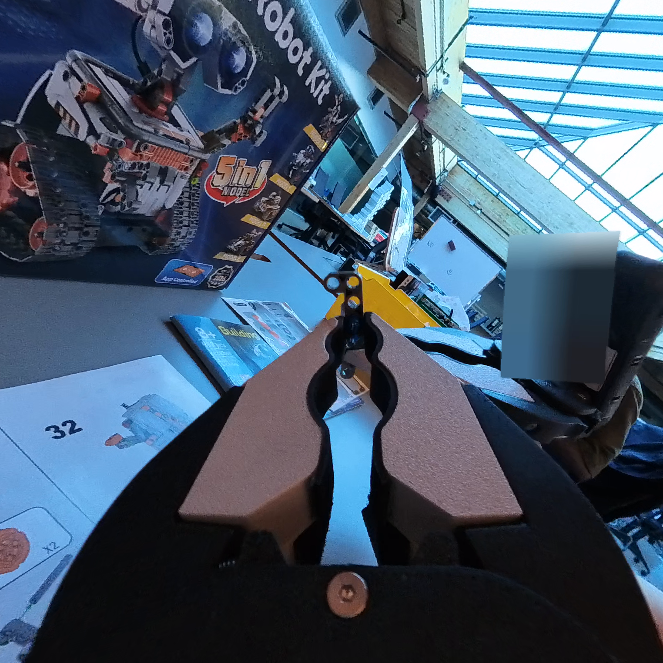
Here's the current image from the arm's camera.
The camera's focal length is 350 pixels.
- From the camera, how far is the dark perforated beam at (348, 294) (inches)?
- 5.6 in
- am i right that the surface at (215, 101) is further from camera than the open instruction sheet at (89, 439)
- yes
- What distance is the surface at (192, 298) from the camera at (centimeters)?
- 33.5 cm
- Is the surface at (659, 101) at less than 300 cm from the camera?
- no
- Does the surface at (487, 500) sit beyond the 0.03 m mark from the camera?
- yes
